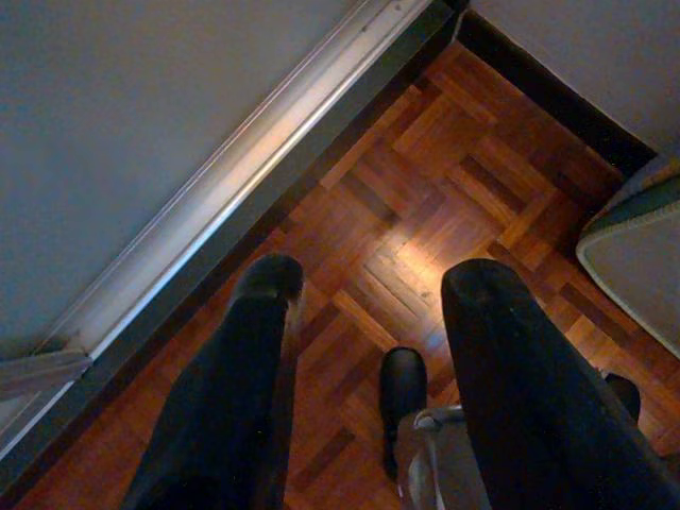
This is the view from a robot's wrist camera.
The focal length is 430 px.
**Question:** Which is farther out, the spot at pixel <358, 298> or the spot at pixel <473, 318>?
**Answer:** The spot at pixel <358, 298> is the more distant one.

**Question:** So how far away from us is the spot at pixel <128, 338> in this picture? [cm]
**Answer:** 58.0 cm.

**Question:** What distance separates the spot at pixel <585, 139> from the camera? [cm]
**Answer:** That's 66.7 cm.

